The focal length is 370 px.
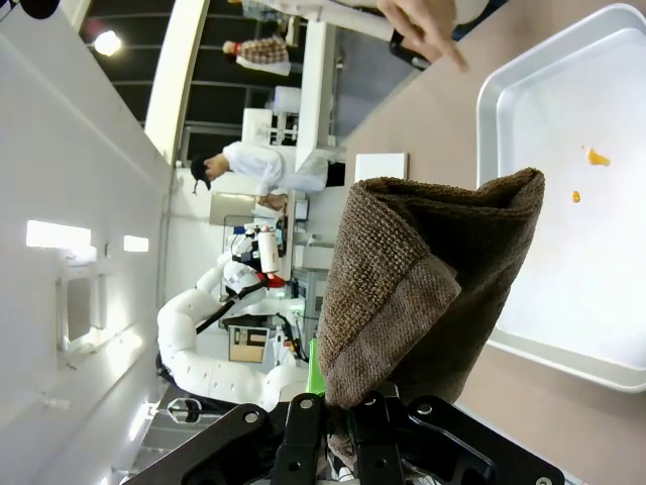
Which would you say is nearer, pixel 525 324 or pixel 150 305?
pixel 525 324

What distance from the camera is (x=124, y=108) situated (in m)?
3.358

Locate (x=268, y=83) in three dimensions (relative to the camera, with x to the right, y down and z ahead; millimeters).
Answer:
(-991, -3056, 6284)

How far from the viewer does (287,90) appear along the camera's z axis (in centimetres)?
570.5

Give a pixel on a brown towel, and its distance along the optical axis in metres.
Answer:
[425,283], 0.091 metres

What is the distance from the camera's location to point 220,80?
19.610 feet

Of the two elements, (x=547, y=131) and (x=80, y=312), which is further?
(x=80, y=312)

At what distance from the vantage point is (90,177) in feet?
9.056

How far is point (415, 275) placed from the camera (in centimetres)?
9.1

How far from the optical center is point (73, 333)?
8.015ft

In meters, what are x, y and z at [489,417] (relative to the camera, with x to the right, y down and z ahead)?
(0.226, 0.229, 0.432)

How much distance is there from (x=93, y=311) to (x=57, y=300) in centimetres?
65.3

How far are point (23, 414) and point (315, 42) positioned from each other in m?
3.075

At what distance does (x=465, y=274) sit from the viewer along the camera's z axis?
0.332 feet

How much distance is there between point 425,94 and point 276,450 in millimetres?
719

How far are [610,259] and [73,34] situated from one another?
10.472ft

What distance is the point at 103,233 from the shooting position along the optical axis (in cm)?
316.2

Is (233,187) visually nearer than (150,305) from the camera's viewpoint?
No
